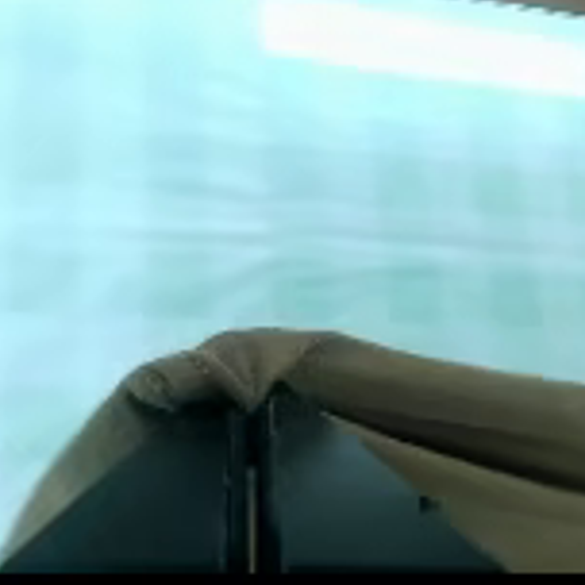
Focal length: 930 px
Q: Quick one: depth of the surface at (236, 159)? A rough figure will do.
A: 560 millimeters
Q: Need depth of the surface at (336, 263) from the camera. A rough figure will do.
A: 564 millimeters
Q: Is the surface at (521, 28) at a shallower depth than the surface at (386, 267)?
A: nope
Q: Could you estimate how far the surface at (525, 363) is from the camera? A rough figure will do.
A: 595 millimeters
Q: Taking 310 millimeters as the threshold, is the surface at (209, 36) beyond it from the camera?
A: yep
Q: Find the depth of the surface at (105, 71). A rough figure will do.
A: 542 millimeters
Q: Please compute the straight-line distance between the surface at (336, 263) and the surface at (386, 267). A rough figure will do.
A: 34 millimeters
